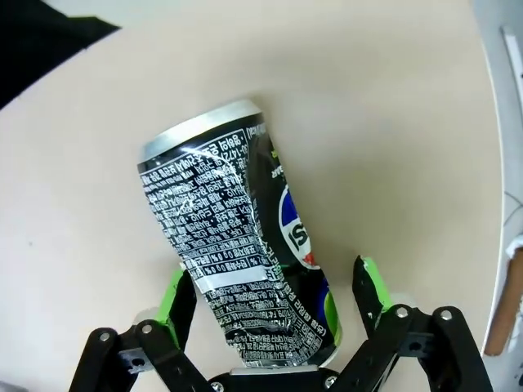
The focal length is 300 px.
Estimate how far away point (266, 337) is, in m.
0.117
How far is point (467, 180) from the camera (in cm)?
13.0
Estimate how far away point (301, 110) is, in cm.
13.0
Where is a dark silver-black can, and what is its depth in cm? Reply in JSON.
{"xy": [232, 237], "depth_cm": 10.7}
